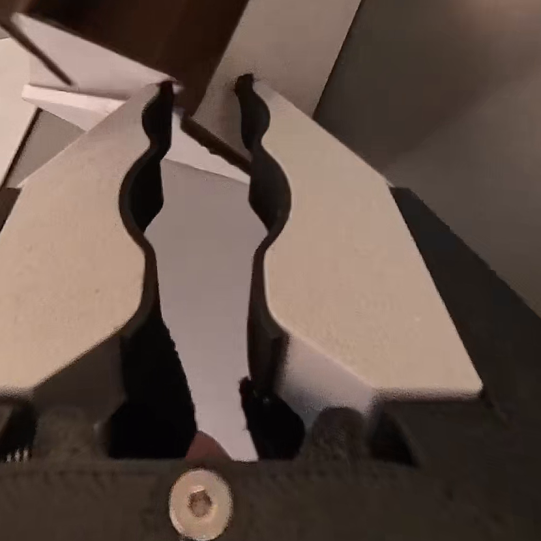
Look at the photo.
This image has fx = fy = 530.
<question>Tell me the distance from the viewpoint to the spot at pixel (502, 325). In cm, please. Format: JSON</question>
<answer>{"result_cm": 7.8}</answer>
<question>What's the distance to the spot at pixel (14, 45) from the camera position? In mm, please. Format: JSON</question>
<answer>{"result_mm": 338}</answer>
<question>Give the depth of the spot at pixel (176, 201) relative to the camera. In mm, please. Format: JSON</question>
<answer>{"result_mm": 207}</answer>
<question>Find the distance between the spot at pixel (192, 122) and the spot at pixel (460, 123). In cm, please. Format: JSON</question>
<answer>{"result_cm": 7.7}</answer>
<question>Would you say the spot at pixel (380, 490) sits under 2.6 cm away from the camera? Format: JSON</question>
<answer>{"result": false}</answer>
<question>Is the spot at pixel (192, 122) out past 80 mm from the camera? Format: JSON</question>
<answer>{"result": true}</answer>
